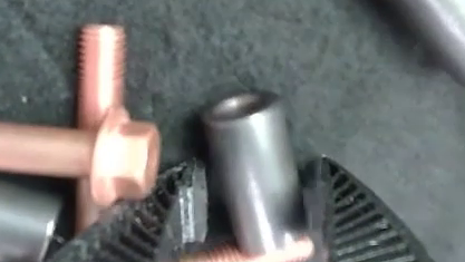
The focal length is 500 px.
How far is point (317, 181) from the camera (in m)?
0.122
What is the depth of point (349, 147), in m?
0.130
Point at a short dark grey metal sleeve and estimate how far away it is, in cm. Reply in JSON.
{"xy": [257, 185], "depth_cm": 11.2}
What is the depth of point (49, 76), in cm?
11.5
